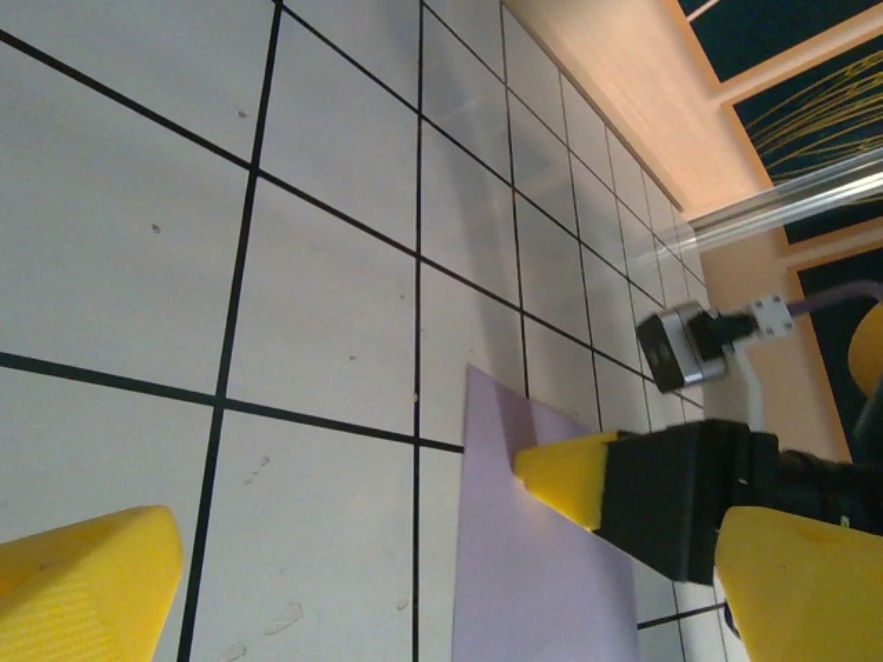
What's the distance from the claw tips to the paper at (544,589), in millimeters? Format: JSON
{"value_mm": 246}
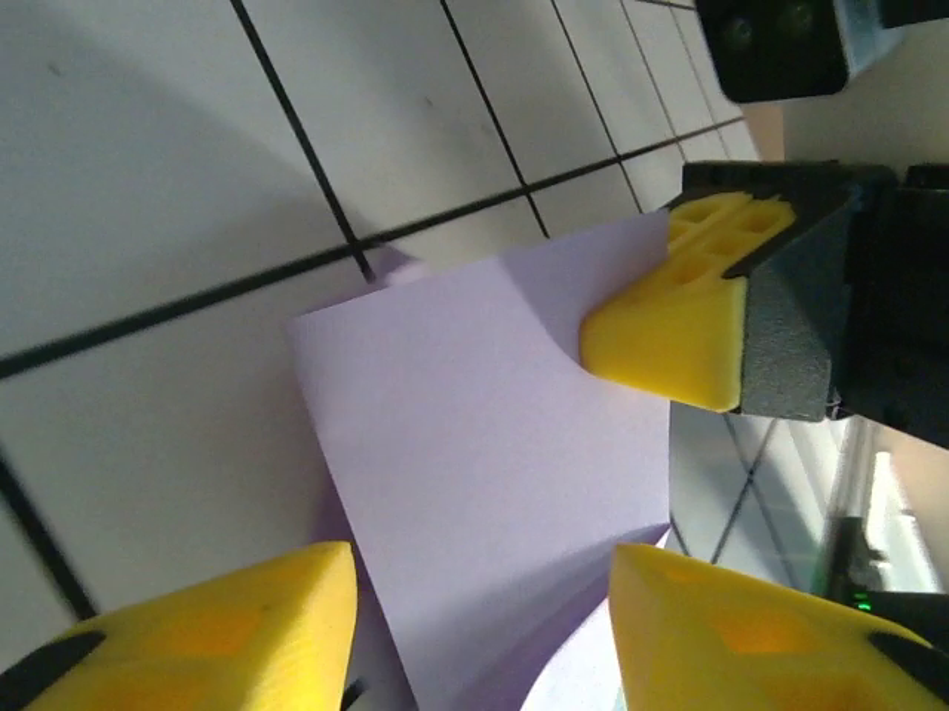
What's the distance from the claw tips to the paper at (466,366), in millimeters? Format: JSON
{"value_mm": 50}
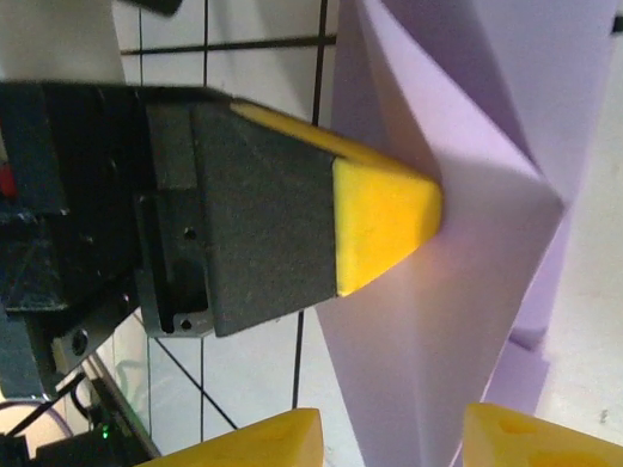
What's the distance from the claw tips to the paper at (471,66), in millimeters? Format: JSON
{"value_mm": 95}
